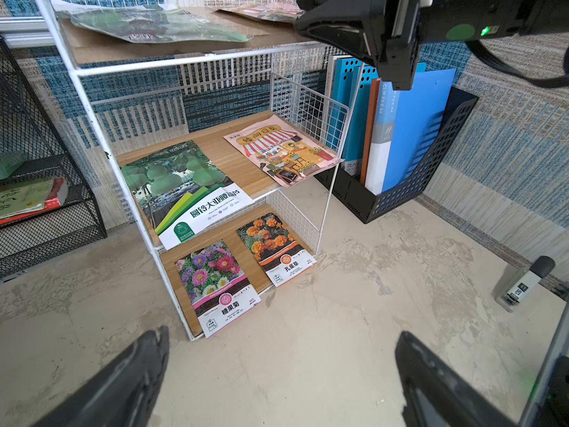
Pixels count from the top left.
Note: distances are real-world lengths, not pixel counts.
> What is the Euclidean distance between the spot at pixel x=14, y=394 and the spot at pixel x=530, y=41?
106 centimeters
> Distance between the spot at pixel x=533, y=240 and the spot at pixel x=248, y=63 please
80 centimeters
> How far do you reckon the spot at pixel x=558, y=103 is from the spot at pixel x=21, y=147?
100 centimeters
> Please tell me the depth of the spot at pixel x=558, y=103 as seen from the camera.
48 centimeters
> Find the depth of the spot at pixel x=248, y=63.
56 centimeters
> camera to the spot at pixel x=14, y=394 distance pls
35 centimeters
> How far off is the spot at pixel x=21, y=147 from whoever took this picture?
40 centimeters
